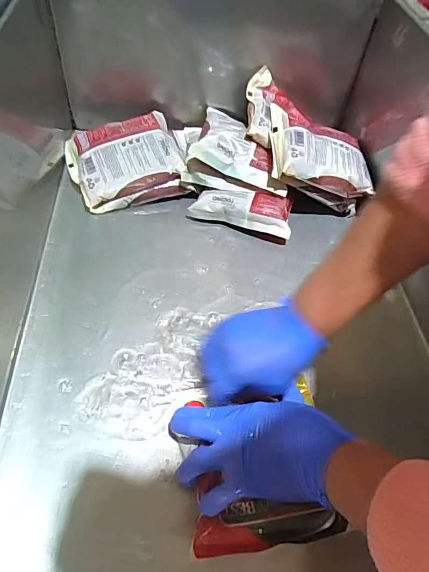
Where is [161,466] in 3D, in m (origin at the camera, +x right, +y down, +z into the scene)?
(-0.050, 0.169, 0.389)

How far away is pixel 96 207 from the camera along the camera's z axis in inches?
22.82

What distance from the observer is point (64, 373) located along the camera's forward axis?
0.431 metres

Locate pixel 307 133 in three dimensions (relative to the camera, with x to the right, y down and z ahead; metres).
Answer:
(0.129, -0.212, 0.577)

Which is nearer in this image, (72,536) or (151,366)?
(72,536)

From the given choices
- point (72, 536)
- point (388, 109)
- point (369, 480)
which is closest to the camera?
point (369, 480)

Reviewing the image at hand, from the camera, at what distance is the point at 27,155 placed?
0.588 m

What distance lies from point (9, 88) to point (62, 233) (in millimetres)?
226

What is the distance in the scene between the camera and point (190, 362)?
1.508 ft

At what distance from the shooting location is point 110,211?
0.588 metres

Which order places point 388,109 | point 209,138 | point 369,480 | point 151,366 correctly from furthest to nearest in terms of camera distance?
point 388,109 → point 209,138 → point 151,366 → point 369,480

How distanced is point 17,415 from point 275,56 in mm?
702

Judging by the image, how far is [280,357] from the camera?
375 mm

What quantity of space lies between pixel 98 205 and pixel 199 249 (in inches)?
6.08

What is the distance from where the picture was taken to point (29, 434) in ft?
1.290

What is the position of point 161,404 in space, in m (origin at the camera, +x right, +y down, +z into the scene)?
(-0.055, 0.121, 0.426)

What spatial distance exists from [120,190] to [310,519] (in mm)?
456

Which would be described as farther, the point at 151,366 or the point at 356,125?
the point at 356,125

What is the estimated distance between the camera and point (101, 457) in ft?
1.265

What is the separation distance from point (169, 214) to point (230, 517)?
15.84 inches

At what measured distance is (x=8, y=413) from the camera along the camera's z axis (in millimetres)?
400

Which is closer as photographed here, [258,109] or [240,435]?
[240,435]

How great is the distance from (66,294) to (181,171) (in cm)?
23.5
